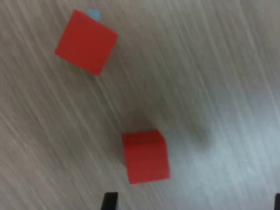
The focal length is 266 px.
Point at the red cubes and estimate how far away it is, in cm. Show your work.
Position in the image: (86, 41)
Opposite edges: (75, 64), (97, 21)
Size in pixels = √((97 - 75)² + (64 - 21)²) = 48 px
Real size ≈ 2.5 cm
Depth = focal length · real size / size in pixels = 266 · 2.5 / 48 = 13.9 cm
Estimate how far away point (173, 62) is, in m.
0.176
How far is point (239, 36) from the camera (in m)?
0.177
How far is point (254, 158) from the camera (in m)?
0.197
